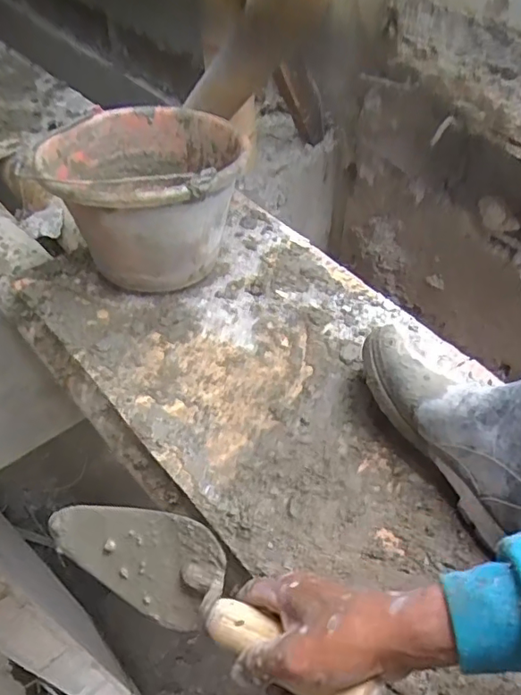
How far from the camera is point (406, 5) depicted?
0.86 metres

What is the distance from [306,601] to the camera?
13.38 inches

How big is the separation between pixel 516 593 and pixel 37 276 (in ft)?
2.08

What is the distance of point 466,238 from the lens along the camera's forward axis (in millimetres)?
1074

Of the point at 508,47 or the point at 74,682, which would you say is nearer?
the point at 508,47

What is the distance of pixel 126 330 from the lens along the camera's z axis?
0.67 metres

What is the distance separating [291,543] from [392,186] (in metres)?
0.90

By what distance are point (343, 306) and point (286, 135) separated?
596 millimetres

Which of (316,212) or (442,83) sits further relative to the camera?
(316,212)

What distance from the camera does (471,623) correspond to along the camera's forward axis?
299 millimetres

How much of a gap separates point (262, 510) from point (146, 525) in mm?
111

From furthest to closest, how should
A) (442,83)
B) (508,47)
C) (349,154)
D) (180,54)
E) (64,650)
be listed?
1. (64,650)
2. (180,54)
3. (349,154)
4. (442,83)
5. (508,47)

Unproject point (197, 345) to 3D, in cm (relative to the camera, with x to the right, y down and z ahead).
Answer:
(-7.7, -0.3, 66.9)

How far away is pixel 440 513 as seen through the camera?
0.53m

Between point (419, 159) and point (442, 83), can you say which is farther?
point (419, 159)

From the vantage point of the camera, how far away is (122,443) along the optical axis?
0.61m

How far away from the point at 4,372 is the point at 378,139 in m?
0.83

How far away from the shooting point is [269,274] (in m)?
0.75

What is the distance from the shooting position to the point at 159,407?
60.3 centimetres

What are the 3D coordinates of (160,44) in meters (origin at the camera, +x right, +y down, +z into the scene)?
(-0.258, -0.781, 1.430)

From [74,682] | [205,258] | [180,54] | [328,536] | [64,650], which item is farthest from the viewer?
[74,682]

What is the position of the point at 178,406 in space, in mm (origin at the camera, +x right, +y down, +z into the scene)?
(-90, 64, 604)

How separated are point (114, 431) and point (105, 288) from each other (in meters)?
0.20
